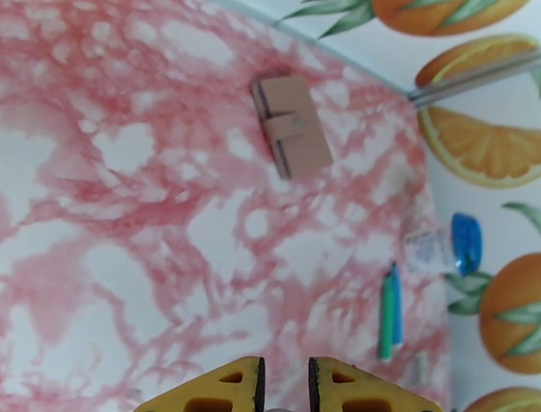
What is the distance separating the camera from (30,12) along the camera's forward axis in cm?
19.9

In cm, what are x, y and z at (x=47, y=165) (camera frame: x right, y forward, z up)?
(-14.7, 20.8, 2.5)

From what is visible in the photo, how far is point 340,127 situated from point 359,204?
103 mm

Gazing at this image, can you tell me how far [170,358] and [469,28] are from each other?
23.51 inches

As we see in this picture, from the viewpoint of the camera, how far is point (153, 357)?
238mm

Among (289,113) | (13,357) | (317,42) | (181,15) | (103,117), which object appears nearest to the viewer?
(13,357)

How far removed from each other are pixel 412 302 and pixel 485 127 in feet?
1.295

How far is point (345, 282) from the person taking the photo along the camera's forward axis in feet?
1.363

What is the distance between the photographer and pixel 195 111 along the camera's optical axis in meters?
0.305

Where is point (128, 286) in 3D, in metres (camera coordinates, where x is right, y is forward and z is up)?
(-0.098, 0.237, -0.056)

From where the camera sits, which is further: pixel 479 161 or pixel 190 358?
pixel 479 161

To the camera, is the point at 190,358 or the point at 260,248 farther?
the point at 260,248

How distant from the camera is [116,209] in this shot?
24.1cm

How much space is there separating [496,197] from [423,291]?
0.844 ft

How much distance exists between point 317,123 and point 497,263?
20.22 inches

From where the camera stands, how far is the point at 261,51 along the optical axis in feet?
1.244

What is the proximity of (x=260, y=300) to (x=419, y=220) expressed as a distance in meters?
0.392

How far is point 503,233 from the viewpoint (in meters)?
0.626

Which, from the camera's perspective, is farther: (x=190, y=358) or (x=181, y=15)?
(x=181, y=15)

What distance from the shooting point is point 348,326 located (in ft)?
1.335

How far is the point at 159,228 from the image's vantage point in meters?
0.264

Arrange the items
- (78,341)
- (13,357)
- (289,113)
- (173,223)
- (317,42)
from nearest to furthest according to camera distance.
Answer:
(13,357), (78,341), (173,223), (289,113), (317,42)

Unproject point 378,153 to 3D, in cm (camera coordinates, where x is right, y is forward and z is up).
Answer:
(15.9, 53.0, 7.7)
